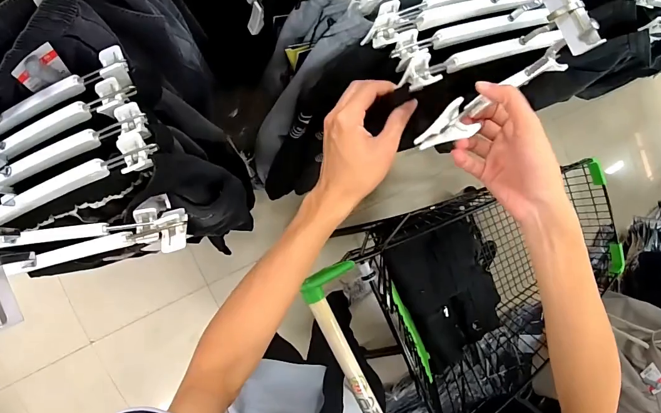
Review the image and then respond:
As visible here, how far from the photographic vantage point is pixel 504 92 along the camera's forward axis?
0.965 ft

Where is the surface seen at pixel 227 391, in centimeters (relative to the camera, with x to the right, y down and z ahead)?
(-10.9, 19.1, 35.6)

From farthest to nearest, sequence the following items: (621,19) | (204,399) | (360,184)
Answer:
(621,19) > (360,184) > (204,399)

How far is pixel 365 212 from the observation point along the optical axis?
1.523 meters

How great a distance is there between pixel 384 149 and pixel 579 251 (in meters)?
0.212

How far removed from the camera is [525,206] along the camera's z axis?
12.29 inches

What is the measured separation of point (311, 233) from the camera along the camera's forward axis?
15.22 inches

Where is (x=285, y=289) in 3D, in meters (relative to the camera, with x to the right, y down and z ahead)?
(-0.047, 0.084, 0.385)

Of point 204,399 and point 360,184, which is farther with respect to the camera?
point 360,184

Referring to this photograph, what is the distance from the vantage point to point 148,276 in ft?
4.535

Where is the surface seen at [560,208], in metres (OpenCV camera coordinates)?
(0.195, -0.001, 0.283)

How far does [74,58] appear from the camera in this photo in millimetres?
297

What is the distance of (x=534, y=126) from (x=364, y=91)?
0.558ft

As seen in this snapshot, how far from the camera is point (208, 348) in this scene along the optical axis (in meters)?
0.365

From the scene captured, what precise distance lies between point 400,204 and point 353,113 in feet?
4.098

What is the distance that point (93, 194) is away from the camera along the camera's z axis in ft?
1.145

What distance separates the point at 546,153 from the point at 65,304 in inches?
62.16

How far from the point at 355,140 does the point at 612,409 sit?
38.9cm

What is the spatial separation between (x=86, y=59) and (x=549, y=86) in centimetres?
87.2

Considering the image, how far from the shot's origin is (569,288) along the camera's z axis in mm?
289

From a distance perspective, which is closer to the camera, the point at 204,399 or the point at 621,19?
the point at 204,399

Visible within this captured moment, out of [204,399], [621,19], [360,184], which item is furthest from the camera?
[621,19]
